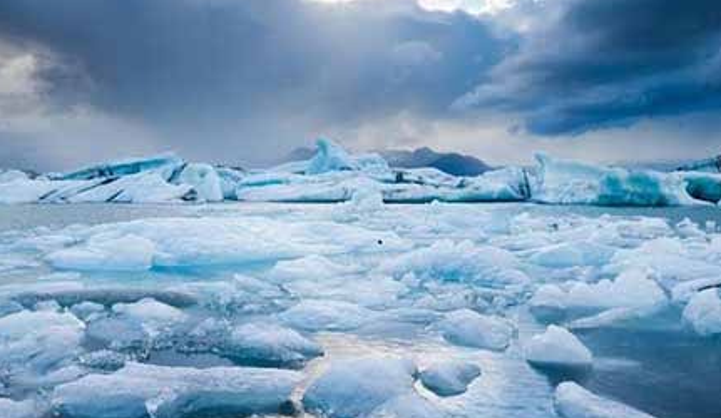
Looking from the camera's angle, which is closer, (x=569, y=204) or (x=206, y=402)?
(x=206, y=402)

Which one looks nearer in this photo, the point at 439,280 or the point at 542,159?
the point at 439,280

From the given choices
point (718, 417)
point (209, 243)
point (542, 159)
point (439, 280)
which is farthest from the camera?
point (542, 159)

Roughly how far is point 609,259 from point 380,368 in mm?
9670

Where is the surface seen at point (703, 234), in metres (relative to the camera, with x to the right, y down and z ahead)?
(9.36, 0.77, 18.53)

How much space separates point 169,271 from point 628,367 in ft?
29.4

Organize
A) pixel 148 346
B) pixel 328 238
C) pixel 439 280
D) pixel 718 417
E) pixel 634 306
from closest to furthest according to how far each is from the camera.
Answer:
pixel 718 417 → pixel 148 346 → pixel 634 306 → pixel 439 280 → pixel 328 238

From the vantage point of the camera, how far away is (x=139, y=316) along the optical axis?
22.9ft

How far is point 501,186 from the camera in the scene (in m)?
48.6

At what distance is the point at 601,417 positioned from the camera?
4.14 metres

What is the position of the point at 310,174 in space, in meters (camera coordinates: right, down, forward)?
(-4.47, -2.86, 57.89)

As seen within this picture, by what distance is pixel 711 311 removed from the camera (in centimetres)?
709

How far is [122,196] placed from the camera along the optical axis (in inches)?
2065

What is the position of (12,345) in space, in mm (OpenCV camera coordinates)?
(-3047, 1195, 5553)

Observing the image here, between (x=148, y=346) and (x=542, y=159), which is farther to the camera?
(x=542, y=159)

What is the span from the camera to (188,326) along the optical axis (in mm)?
6870

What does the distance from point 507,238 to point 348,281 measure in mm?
8121

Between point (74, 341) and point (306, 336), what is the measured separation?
2274 millimetres

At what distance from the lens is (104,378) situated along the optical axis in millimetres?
4314

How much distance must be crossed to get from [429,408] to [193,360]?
246 cm

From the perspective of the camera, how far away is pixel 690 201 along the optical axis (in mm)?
40235

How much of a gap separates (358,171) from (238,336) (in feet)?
166

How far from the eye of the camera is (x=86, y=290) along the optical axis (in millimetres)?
9064
